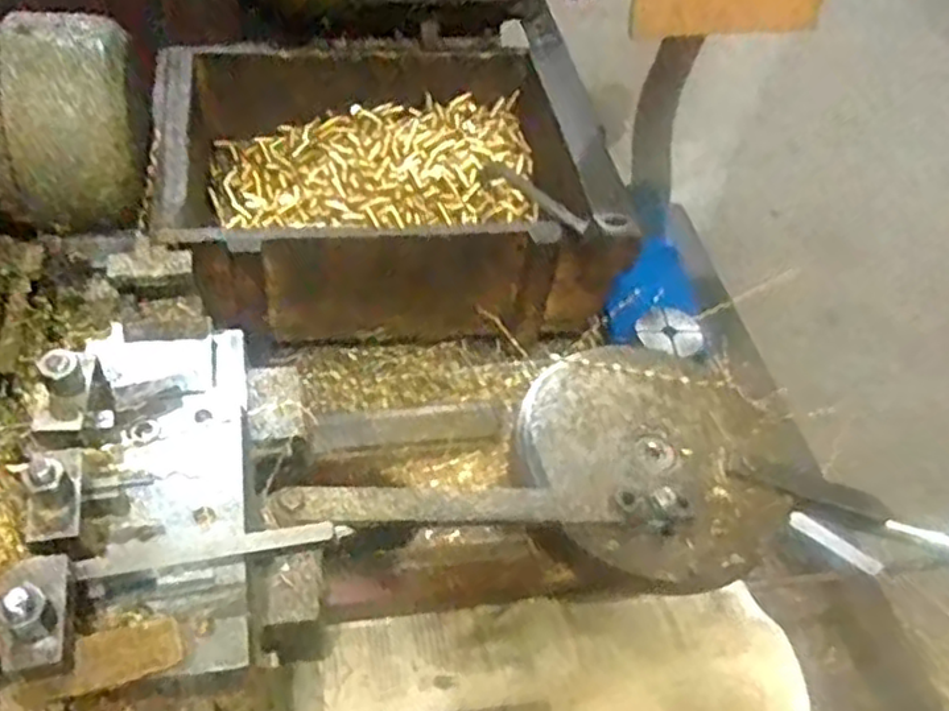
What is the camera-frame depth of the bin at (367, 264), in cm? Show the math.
Edges: (152, 187), (626, 187)
Physical span across the line of sight ~ 47.2 cm
Span in the image = 626 - 152 = 474 px
Focal length ~ 830 px
Distance from the camera = focal length * physical span / span in the image = 830 * 47.2 / 474 = 82.6 cm
